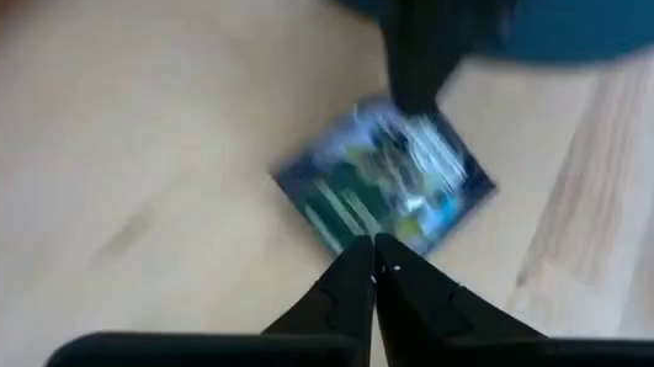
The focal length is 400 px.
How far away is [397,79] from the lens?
151 millimetres

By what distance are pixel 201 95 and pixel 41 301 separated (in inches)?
3.72

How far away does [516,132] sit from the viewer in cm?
18.8

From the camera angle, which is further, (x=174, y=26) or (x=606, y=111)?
(x=606, y=111)

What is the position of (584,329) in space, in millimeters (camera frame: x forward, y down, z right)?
(164, 60, 106)

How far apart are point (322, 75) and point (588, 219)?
5.39 inches

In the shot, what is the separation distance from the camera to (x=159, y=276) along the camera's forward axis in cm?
14.2

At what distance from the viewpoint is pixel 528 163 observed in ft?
0.60

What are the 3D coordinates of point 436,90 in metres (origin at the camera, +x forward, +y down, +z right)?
(0.155, -0.036, 0.042)

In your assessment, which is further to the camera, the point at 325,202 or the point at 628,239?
the point at 628,239

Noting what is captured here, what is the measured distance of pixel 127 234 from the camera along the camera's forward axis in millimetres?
144

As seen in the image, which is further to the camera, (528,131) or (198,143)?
(528,131)

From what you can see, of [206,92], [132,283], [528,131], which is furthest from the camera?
[528,131]

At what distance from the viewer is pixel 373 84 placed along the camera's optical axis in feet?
0.60

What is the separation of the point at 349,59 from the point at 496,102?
0.07m

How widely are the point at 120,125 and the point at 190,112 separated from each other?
27mm

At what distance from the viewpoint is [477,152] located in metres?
0.18

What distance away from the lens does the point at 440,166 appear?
0.541 feet

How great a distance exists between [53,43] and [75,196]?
0.222 feet

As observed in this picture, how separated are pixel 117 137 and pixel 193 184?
0.04 m

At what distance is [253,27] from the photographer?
0.18 metres

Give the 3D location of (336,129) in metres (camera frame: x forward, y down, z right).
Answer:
(0.159, -0.021, 0.004)

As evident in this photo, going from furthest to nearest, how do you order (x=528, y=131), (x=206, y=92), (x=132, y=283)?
(x=528, y=131)
(x=206, y=92)
(x=132, y=283)
